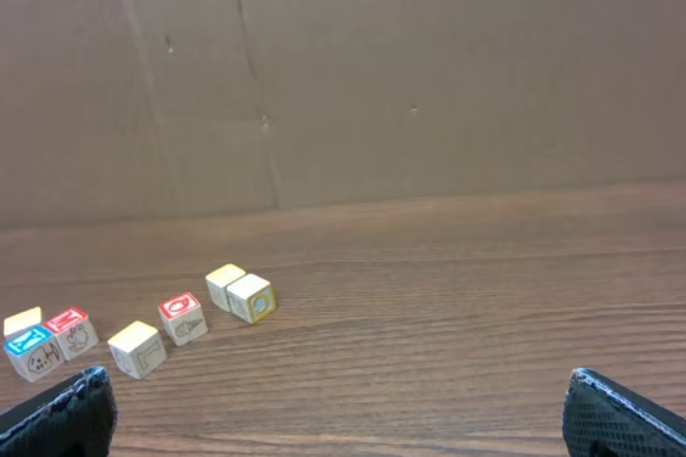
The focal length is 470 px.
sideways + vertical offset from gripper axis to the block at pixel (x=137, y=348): 6.3 in left / 6.8 in down
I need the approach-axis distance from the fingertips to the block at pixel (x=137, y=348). 8.7 in
